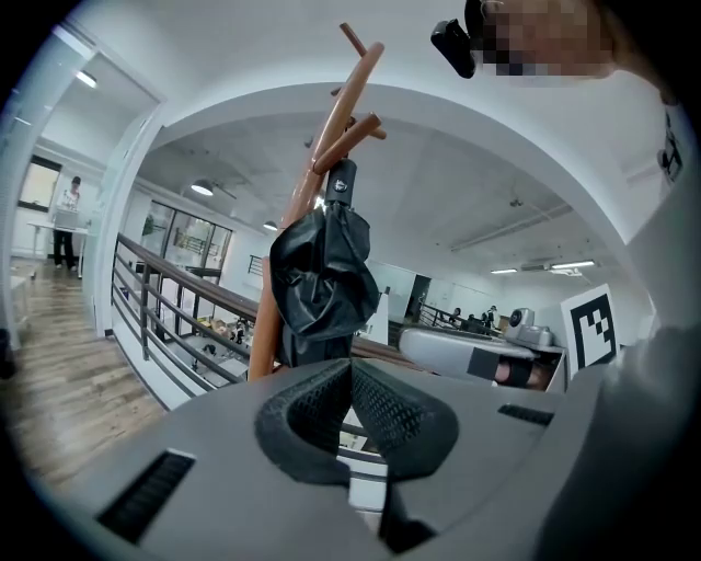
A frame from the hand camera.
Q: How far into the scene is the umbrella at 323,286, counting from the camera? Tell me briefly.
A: The depth is 15.7 centimeters.
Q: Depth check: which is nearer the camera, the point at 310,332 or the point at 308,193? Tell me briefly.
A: The point at 310,332, it seems.
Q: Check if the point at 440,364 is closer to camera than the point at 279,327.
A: Yes
